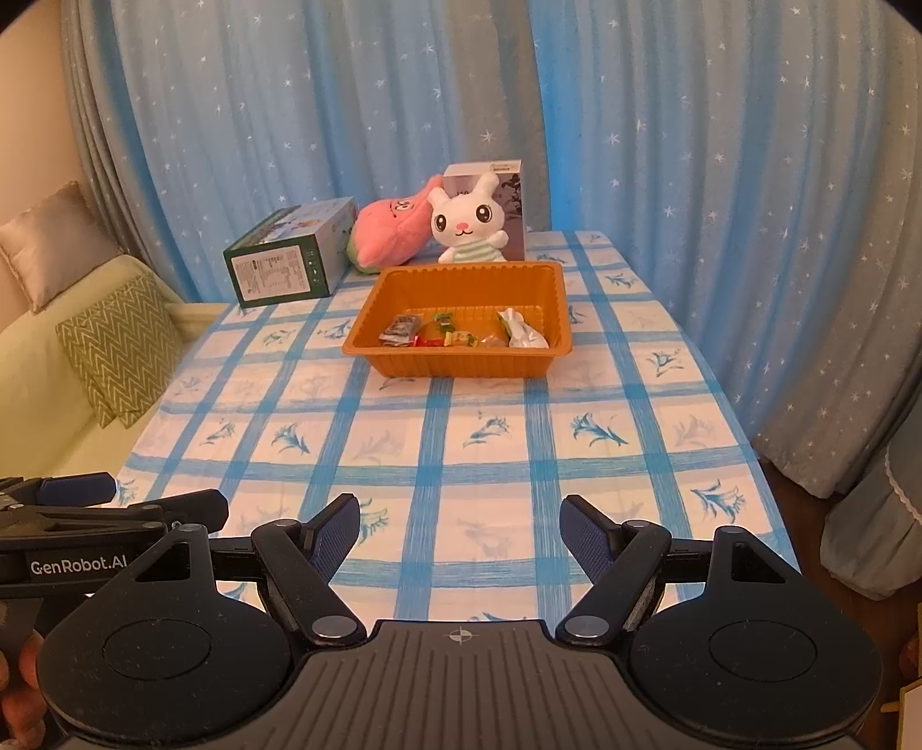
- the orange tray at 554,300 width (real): 0.273 meters.
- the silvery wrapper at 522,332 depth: 0.546 meters.
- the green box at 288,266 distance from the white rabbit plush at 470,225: 0.335 meters.
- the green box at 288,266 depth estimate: 0.712 meters.
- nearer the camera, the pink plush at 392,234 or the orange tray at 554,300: The orange tray.
